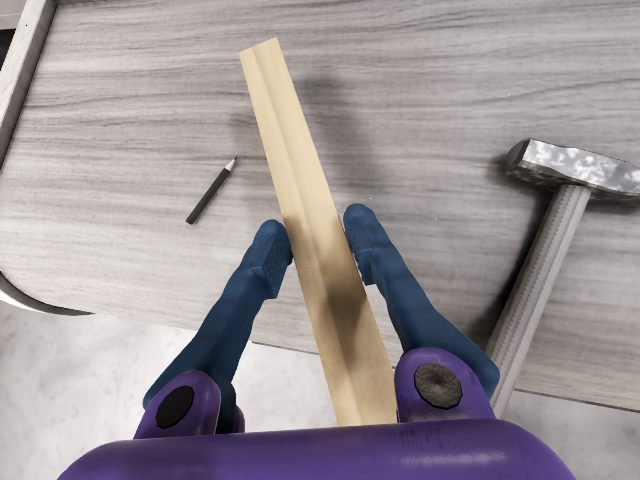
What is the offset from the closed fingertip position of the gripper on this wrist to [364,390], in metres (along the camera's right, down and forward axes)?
(0.024, 0.078, -0.024)

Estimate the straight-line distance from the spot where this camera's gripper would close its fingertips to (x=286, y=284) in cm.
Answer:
10.2

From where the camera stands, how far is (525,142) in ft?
0.578

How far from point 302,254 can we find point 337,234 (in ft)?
0.079

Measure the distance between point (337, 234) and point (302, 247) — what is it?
0.022 metres

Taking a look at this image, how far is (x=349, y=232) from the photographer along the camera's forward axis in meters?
0.122

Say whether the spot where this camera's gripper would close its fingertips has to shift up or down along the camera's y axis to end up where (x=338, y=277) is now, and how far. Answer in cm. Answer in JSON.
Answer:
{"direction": "down", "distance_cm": 2.5}

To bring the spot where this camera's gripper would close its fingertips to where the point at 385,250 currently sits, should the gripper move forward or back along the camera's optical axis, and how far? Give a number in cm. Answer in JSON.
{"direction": "back", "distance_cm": 4.1}

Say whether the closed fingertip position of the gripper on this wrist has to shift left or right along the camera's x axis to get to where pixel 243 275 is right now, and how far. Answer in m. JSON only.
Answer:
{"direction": "left", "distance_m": 0.033}

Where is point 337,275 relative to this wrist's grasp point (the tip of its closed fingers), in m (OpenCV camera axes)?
(0.012, 0.024, -0.008)

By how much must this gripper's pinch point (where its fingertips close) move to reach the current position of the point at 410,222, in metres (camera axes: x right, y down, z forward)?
(0.083, -0.012, 0.067)

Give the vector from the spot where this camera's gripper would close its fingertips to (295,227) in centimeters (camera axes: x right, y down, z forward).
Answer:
(-1.3, -0.4, 0.3)

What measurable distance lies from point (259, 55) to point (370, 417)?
255 millimetres

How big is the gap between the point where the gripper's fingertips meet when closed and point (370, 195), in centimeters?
9.9

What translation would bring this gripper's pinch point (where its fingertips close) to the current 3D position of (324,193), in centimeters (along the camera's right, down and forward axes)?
(0.5, -2.6, 0.6)

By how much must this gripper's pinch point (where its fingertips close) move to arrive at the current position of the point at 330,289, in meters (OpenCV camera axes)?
(0.008, 0.031, -0.010)

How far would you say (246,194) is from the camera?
0.232 meters

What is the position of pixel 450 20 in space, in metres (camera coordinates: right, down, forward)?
(0.133, -0.224, 0.230)

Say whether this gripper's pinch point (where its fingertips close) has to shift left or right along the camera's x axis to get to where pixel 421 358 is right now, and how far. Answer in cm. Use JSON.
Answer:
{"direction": "right", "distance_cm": 2.6}

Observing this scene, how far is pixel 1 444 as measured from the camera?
1350 mm
